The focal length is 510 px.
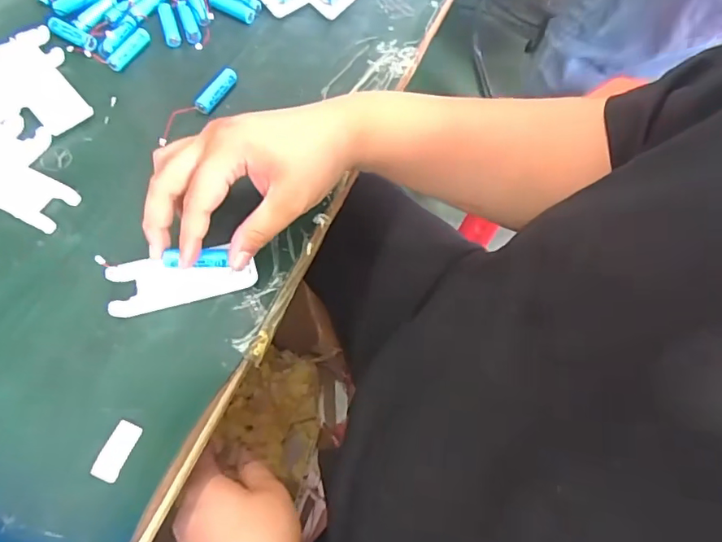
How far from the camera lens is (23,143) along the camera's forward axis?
423mm

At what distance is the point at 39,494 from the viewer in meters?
0.315

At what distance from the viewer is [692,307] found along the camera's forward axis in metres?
0.199

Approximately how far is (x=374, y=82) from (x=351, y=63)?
0.029 meters

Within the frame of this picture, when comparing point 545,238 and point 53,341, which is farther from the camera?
point 53,341

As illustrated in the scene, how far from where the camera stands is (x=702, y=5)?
2.580 ft

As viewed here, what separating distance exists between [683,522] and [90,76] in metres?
0.533

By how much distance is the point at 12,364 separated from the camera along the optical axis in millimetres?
346

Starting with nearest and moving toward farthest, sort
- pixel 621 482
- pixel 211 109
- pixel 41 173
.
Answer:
pixel 621 482, pixel 41 173, pixel 211 109

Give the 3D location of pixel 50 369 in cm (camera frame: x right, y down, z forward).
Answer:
(-21.0, 6.6, 34.8)

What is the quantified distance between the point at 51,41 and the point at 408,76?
1.113 ft

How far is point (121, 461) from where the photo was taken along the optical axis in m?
0.324

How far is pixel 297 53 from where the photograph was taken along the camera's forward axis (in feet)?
1.654

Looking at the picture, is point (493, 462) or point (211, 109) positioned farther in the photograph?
point (211, 109)

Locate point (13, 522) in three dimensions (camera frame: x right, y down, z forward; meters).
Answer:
(-0.208, 0.150, 0.307)

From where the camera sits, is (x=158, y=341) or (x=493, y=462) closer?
(x=493, y=462)

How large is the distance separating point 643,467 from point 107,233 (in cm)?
38.6

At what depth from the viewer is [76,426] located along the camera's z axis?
13.13 inches

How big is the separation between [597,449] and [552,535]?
0.123ft

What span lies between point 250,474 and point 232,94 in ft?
1.074

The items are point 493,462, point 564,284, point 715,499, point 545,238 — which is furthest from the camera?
point 545,238

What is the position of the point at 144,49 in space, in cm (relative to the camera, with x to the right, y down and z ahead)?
(-20.5, -21.0, 48.6)

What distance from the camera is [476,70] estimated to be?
1.605 meters
